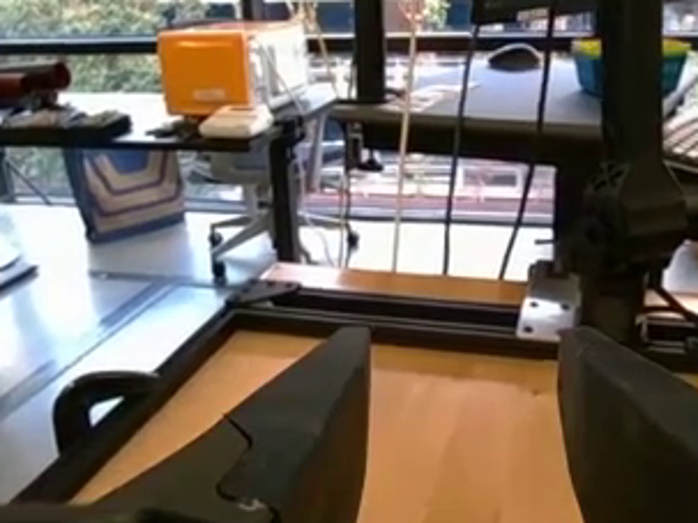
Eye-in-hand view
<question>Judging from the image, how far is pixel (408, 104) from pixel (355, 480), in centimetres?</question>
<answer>100.1 centimetres</answer>
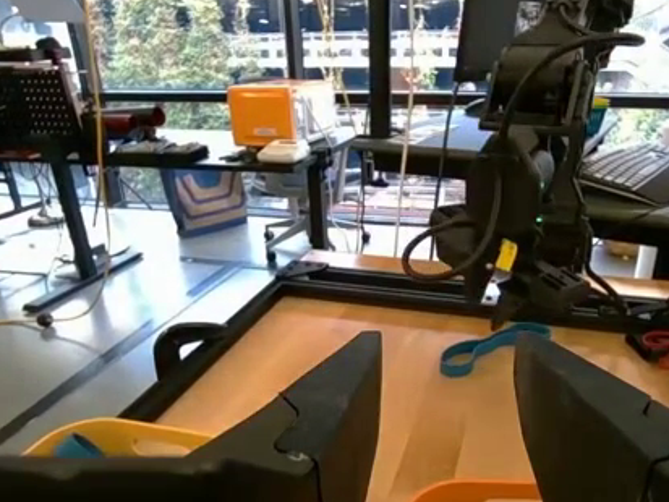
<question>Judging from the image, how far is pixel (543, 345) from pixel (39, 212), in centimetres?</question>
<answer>419.4 centimetres</answer>
